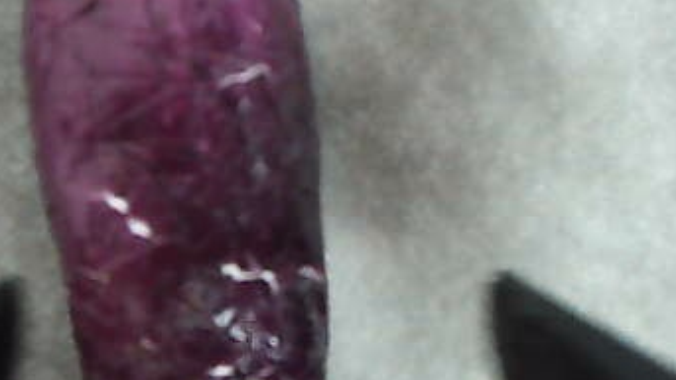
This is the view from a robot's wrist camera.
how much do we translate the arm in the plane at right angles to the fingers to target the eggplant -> About 0.3 in to the left and 0.5 in up.
